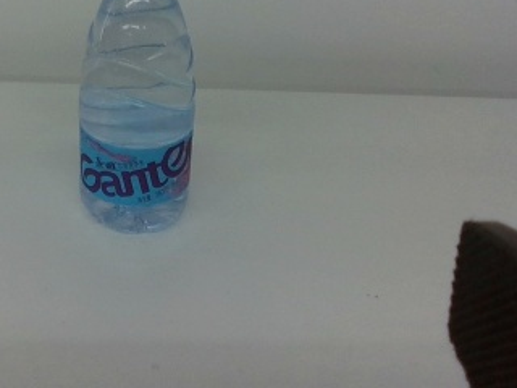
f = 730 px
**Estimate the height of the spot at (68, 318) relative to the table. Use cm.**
Around 0.0 centimetres.

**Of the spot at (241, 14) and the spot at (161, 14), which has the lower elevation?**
The spot at (241, 14).

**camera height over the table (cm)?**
Around 26.9 centimetres.

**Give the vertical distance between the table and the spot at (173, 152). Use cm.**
Around 6.3 centimetres.

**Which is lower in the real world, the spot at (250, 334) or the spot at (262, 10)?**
The spot at (250, 334).

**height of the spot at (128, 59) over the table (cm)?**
Around 11.5 centimetres.

